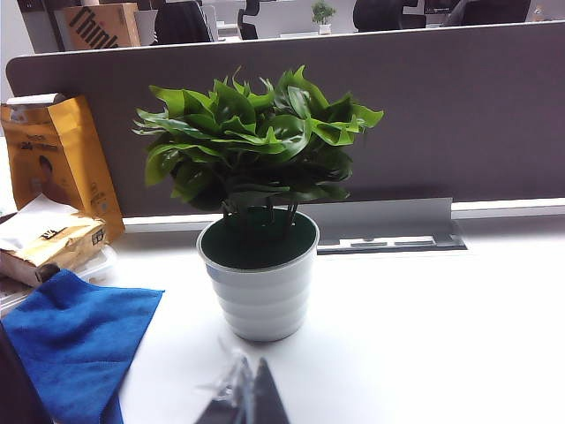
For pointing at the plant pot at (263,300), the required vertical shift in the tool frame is down.
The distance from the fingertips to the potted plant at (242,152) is 0.304 m.
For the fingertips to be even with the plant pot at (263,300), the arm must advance 0.306 m.
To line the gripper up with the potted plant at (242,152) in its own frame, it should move 0.039 m left and 0.055 m down.
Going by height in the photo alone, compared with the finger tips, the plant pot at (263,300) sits higher.
